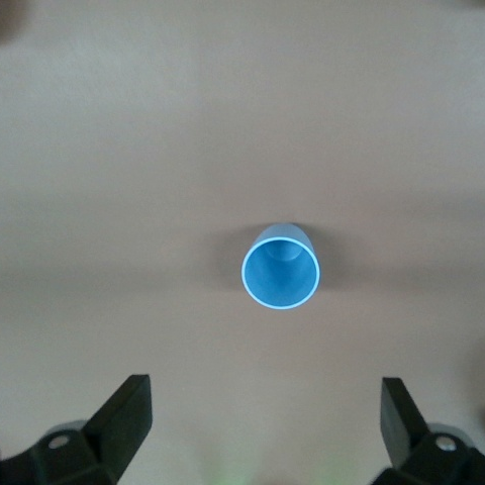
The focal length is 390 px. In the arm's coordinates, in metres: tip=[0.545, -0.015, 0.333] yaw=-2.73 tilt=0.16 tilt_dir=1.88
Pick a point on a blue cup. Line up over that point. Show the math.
Blue cup: pixel (280, 268)
Going straight down, the gripper lands at: (286, 235)
Offset right in the image ≈ -0.010 m
Offset up in the image ≈ -0.058 m
Image right, in the arm's axes = (cos(yaw), sin(yaw)) = (cos(-2.73), sin(-2.73)) = (-0.916, -0.400)
Image up, in the arm's axes = (-sin(yaw), cos(yaw)) = (0.400, -0.916)
Move = offset right * image right + offset up * image up = -0.010 * (-0.916, -0.400) + (-0.058) * (0.400, -0.916) = (-0.014, 0.057) m
Target = tip + move = (0.545, -0.015) + (-0.014, 0.057) = (0.531, 0.042) m
Distance to move = sqrt((-0.014)^2 + 0.057^2) = 0.059 m
Lined up before the move (within 0.02 m)? 0.059 >= 0.02, so no
